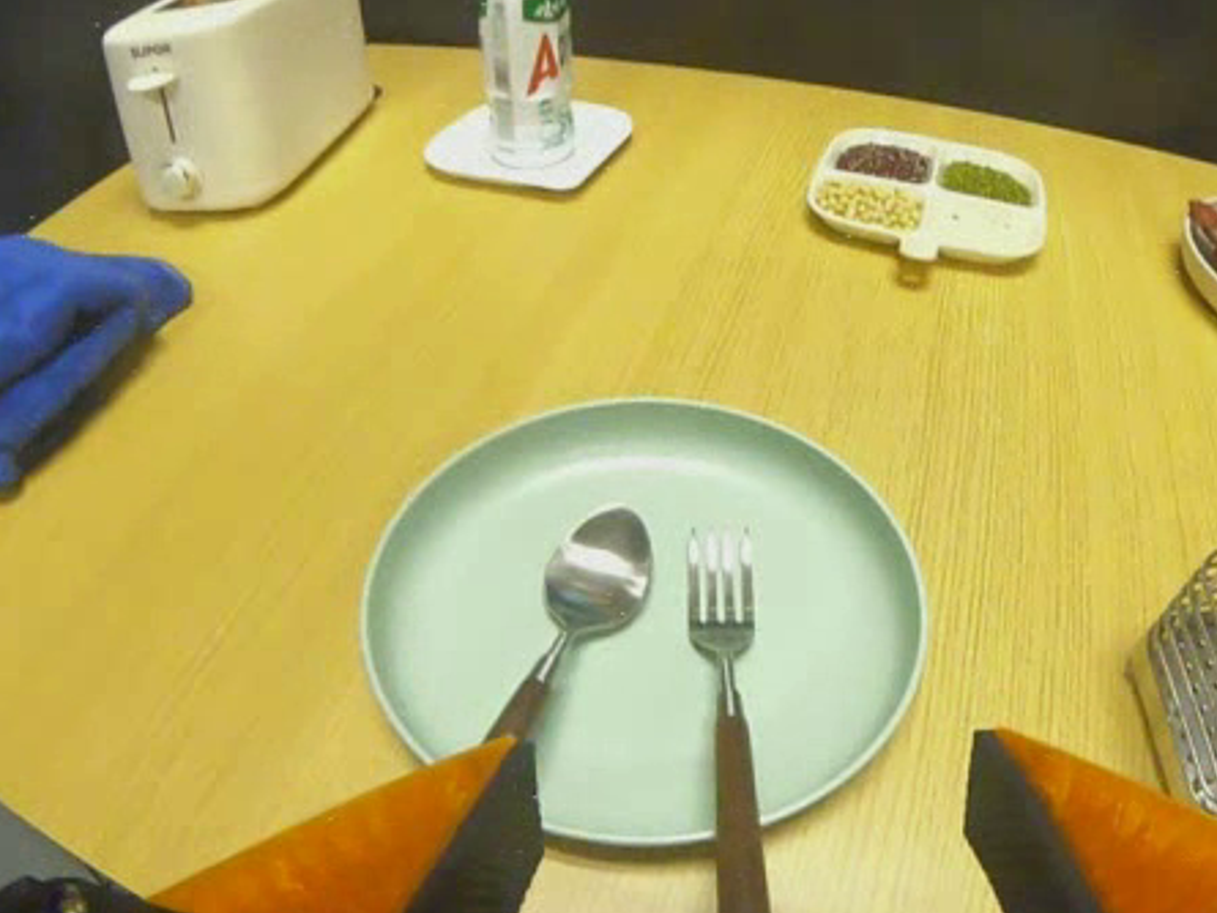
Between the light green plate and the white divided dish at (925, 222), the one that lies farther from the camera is the white divided dish.
